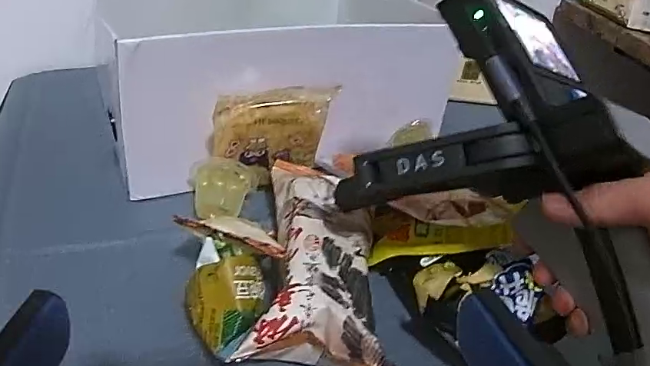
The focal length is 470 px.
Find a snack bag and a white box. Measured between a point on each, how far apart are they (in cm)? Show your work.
Snack bag: pixel (256, 129), depth: about 31.0 cm
White box: pixel (179, 42), depth: about 28.0 cm
Offset in the image plane: about 6.9 cm
Depth offset = 31.0 - 28.0 = 3.0 cm
Total distance = sqrt(offset in the image plane^2 + depth offset^2) = sqrt(6.9^2 + 3.0^2) = 7.5 cm
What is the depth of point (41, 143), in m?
0.385
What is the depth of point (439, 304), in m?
0.238
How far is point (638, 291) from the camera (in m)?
0.148
